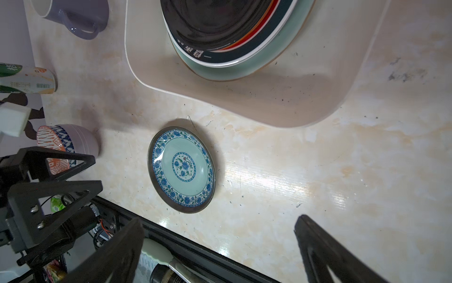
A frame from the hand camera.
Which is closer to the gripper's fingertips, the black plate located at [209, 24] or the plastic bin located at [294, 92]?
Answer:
plastic bin
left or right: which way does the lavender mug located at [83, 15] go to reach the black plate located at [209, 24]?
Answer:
right
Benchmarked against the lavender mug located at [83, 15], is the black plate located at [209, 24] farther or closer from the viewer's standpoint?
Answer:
closer
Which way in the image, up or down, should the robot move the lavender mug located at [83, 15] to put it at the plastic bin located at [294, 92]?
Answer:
down
